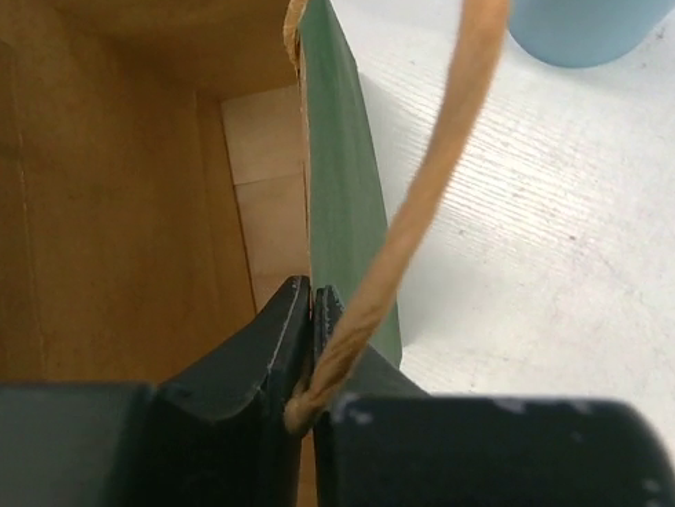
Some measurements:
Operator: If I'm looking through this camera, how far away is the point at x=54, y=29? Round it.
Robot: Roughly 24 cm.
Operator: Work out how far the point at x=152, y=138 is from the camera's viewpoint. Round it.
Robot: 31 cm, roughly.
Operator: Which is at a greater distance from the camera, the point at x=547, y=302 or the point at x=35, y=360?
Robot: the point at x=547, y=302
Operator: How far into the scene is the point at x=17, y=101, counting from the camera? Round it.
Robot: Somewhere near 22 cm.
Operator: Which is farther out, the point at x=7, y=267 or the point at x=298, y=255?
Robot: It would be the point at x=298, y=255.
Operator: how far apart the point at x=7, y=267 and the point at x=547, y=302
Round it.
Robot: Somewhere around 33 cm.
Operator: How far apart, point to point, are the point at x=298, y=255 and the point at x=54, y=29? Round it.
Robot: The distance is about 22 cm.
